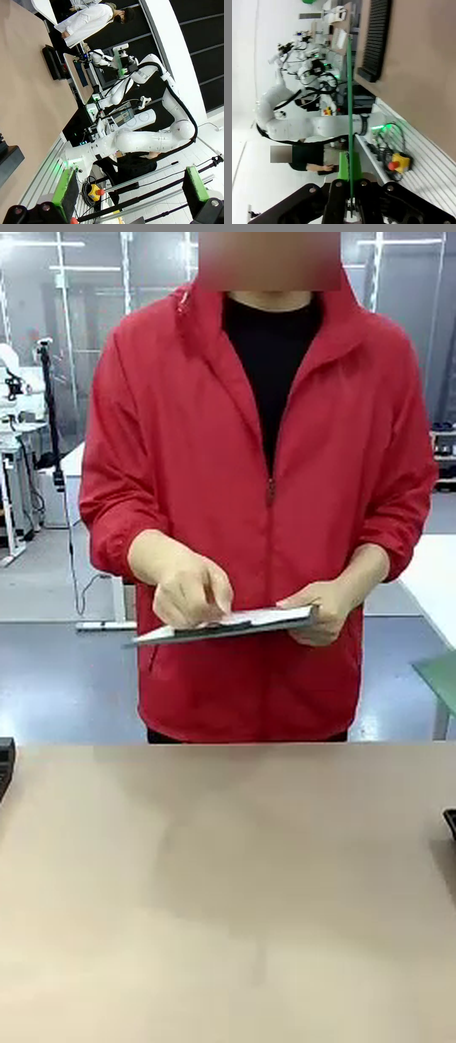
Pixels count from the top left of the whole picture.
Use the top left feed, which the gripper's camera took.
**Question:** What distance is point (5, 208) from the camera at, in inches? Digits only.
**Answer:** 11.1

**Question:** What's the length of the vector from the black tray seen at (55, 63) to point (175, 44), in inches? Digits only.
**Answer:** 180.8

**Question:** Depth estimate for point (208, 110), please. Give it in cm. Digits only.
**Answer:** 548.5

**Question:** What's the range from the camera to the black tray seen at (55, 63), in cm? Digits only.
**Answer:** 88.8

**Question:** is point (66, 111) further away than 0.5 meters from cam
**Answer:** Yes

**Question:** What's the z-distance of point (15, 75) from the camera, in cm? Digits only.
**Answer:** 53.0

